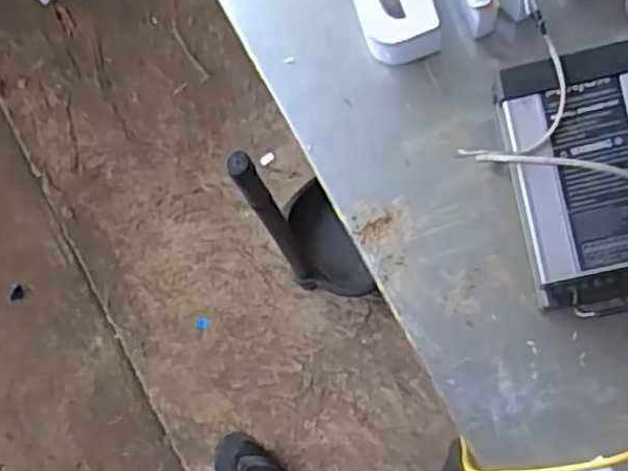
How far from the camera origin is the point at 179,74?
4.924 ft

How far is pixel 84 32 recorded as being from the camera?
158.3 centimetres

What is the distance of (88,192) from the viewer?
1526 millimetres

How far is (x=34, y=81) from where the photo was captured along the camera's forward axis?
1590mm

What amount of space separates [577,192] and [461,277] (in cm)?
11.0

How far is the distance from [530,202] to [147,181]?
107.5cm

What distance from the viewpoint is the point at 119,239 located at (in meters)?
1.478

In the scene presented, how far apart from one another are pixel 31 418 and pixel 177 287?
393mm

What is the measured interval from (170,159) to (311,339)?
45.4 cm

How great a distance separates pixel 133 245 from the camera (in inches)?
57.85

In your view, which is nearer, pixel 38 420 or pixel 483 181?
pixel 483 181

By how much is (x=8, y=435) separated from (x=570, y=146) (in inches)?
51.24

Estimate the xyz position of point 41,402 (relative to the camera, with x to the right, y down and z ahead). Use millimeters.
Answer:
(-538, 335, 1450)

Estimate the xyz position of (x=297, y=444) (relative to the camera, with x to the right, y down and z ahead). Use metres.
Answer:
(-0.030, 0.395, 1.343)

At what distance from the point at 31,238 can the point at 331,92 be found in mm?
1080

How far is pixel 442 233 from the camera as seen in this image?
0.587 meters

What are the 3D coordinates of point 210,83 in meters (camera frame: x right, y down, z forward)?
(-0.195, -0.284, 1.470)

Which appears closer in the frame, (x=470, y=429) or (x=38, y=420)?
(x=470, y=429)

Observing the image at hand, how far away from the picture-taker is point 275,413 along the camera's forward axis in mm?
1361

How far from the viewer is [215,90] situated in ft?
4.806

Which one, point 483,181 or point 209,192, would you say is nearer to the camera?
point 483,181
